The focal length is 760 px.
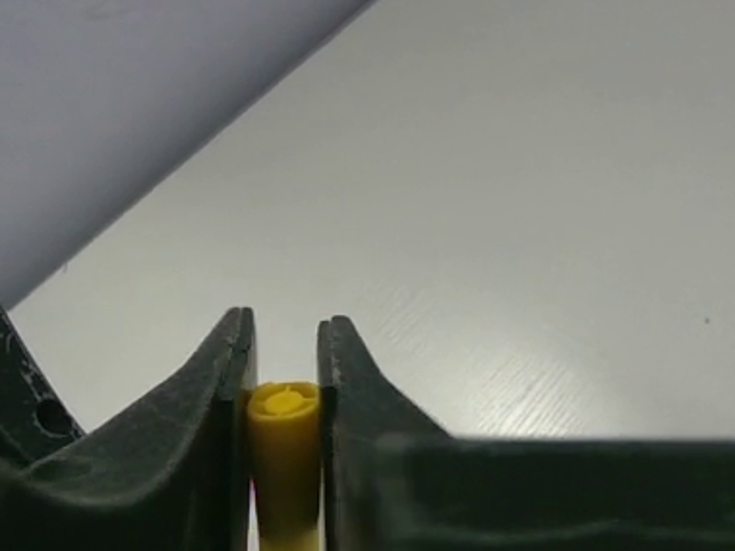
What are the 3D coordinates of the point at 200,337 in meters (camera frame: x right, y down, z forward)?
(-0.127, 0.046, 0.572)

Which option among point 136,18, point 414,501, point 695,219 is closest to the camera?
point 414,501

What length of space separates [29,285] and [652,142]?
0.574 meters

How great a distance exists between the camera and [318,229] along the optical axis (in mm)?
602

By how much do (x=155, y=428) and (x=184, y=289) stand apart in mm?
534

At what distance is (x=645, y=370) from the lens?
44.6cm

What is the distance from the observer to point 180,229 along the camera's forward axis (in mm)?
657

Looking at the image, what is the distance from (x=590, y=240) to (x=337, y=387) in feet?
1.441

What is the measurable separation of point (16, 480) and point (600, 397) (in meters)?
0.435

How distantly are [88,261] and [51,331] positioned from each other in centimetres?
7.4

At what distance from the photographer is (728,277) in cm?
46.6

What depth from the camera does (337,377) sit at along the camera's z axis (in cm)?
10.6

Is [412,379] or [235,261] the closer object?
[412,379]

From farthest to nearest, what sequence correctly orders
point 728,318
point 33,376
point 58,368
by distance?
point 58,368 > point 728,318 > point 33,376

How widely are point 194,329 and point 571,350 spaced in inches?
10.96

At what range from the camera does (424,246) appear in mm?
557

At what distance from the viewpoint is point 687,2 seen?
628 millimetres

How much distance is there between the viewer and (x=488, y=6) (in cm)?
71.7

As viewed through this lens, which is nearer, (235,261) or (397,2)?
(235,261)

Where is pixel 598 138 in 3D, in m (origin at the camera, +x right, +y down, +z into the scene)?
(0.170, -0.102, 0.568)

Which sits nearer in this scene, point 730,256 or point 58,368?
point 730,256

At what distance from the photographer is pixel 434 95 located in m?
0.661

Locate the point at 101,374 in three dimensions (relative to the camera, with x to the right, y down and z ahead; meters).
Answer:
(-0.206, 0.076, 0.580)
